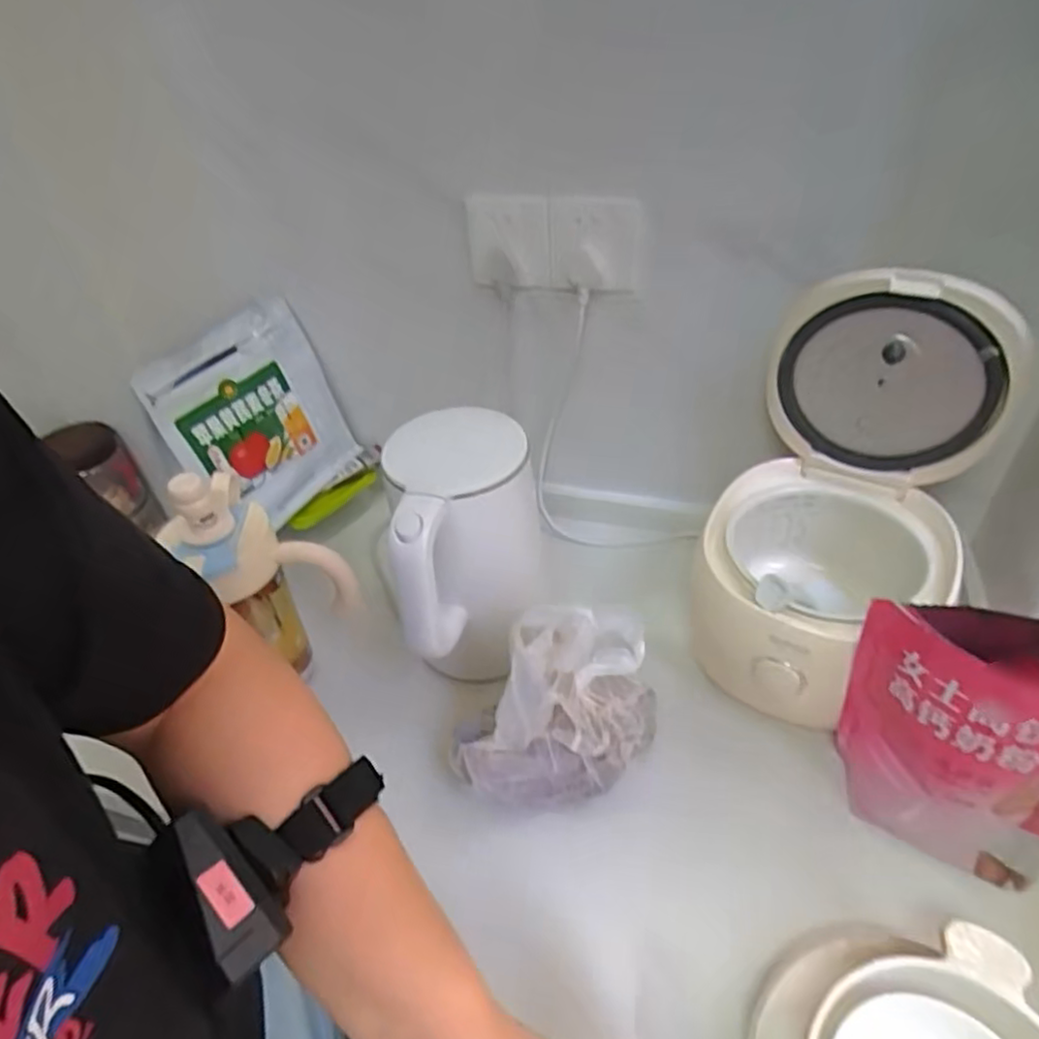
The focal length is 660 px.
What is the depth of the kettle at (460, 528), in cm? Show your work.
Endpoints: (458, 407), (458, 680)
Actual size ≈ 26.3 cm
Size in the image = 680 − 407 = 273 px
Depth = focal length × actual size / size in the image = 660 × 26.3 / 273 = 63.6 cm
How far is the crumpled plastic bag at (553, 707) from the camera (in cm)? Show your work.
Endpoints: (455, 741), (652, 740)
Actual size ≈ 16.3 cm
Size in the image = √((652 − 455)² + (741 − 740)²) = 197 px
Depth = focal length × actual size / size in the image = 660 × 16.3 / 197 = 54.6 cm
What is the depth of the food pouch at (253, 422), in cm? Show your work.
Endpoints: (203, 335), (301, 509)
Actual size ≈ 24.5 cm
Size in the image = √((301 − 203)² + (509 − 335)²) = 200 px
Depth = focal length × actual size / size in the image = 660 × 24.5 / 200 = 80.8 cm
